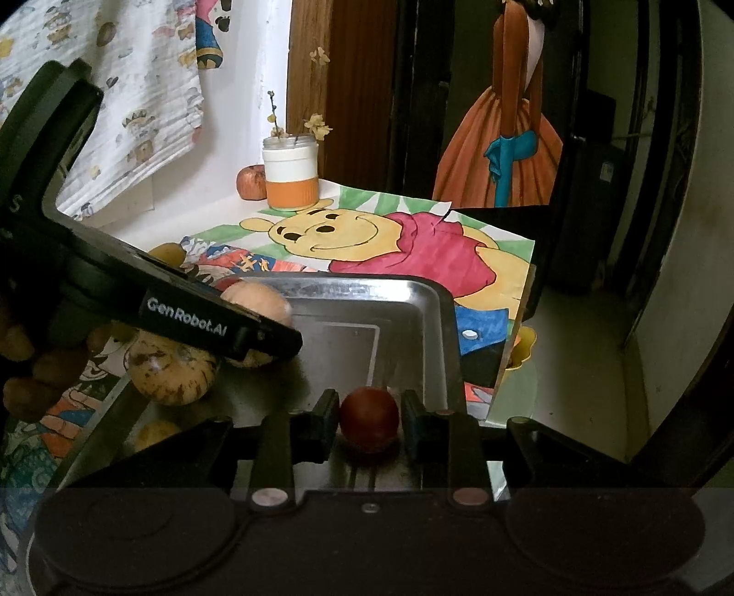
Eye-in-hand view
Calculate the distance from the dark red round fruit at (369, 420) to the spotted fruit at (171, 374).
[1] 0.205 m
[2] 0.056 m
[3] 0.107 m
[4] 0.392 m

3

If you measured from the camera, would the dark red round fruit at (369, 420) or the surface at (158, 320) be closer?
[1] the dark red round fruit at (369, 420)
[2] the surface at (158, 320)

2

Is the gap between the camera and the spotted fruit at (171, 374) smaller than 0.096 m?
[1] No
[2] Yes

1

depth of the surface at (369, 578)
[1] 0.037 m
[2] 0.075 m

1

